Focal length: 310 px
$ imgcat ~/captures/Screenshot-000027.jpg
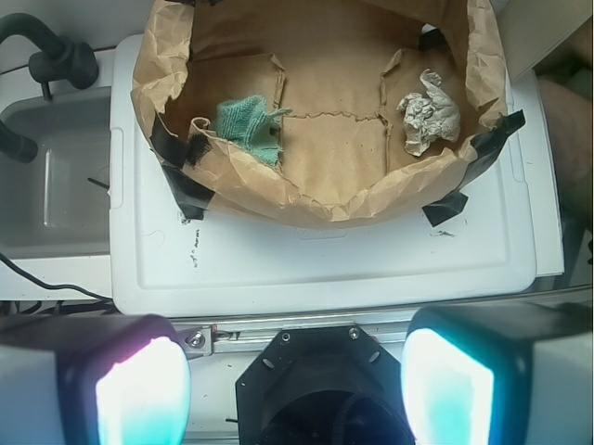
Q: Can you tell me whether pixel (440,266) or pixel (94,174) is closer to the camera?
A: pixel (440,266)
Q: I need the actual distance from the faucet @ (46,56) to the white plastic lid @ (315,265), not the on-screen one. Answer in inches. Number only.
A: 13
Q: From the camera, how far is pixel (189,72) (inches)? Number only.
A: 12
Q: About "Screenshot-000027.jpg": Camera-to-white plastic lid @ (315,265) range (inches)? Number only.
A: 11
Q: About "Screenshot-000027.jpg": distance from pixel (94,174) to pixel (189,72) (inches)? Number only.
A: 7
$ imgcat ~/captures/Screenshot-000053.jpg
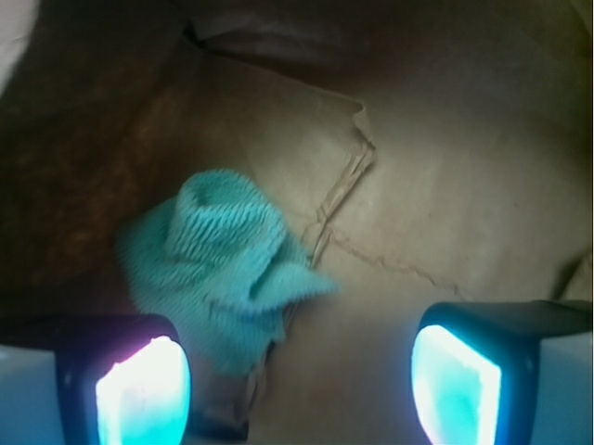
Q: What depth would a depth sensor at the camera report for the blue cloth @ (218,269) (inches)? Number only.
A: 5
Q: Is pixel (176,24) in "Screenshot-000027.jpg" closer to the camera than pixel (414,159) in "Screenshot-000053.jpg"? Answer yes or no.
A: no
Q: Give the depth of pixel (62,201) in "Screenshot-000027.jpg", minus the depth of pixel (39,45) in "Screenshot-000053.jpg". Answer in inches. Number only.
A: 11
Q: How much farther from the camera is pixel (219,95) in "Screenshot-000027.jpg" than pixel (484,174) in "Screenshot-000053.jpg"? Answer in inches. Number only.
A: 7
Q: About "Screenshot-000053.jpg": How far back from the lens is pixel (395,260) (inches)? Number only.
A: 5
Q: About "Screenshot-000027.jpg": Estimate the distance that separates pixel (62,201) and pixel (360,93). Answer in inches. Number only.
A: 15
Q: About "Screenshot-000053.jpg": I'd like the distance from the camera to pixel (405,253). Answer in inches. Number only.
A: 5
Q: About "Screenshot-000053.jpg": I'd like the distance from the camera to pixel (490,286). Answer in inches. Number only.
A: 5
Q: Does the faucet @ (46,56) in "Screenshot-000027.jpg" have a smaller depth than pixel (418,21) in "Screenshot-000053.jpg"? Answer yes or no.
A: no
